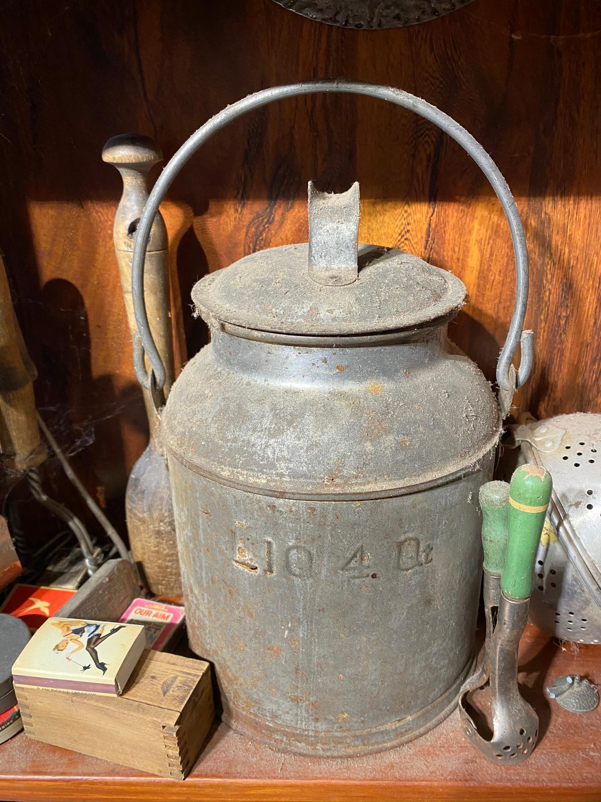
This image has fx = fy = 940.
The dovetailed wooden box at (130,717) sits 503 millimetres from the camera.
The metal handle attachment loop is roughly 187 millimetres across.
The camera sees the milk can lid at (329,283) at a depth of 470 millimetres.
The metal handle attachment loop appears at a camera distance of 460 millimetres.
